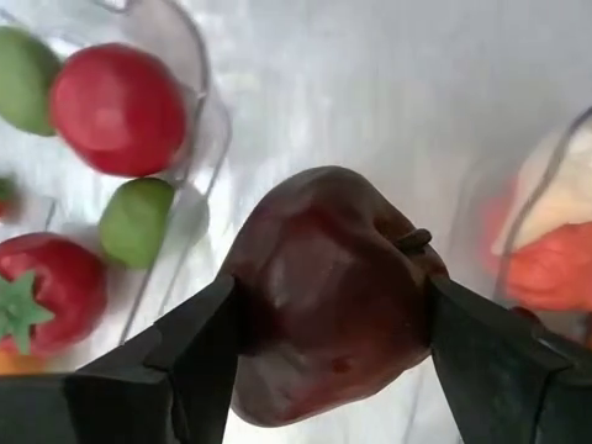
Input: Give a pixel on the dark maroon apple, and its distance along the optical axis in meters. Format: JSON
Output: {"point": [328, 296], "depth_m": 0.088}
Input: What's the straight distance from pixel (206, 386) over to pixel (168, 360), in meters? Format: JSON
Output: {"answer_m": 0.015}
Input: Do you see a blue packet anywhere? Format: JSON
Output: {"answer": false}
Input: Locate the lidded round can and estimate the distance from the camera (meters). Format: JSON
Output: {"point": null, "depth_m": null}
